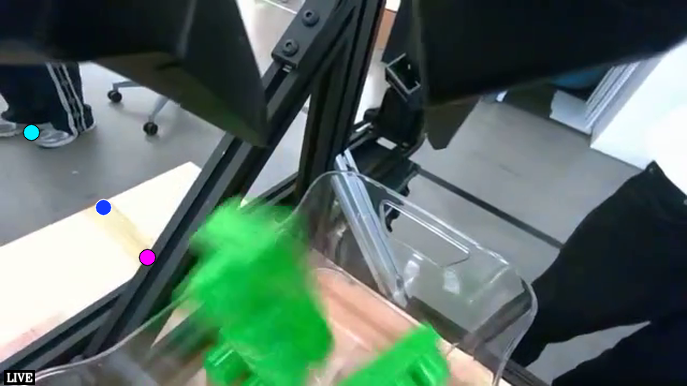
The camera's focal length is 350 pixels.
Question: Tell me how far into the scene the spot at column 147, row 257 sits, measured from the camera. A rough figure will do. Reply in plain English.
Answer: Roughly 0.19 m from the viewpoint.

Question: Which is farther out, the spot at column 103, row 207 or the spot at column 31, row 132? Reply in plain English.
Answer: That's the spot at column 31, row 132.

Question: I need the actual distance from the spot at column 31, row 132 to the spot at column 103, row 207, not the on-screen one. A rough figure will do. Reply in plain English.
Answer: The distance is about 1.94 m.

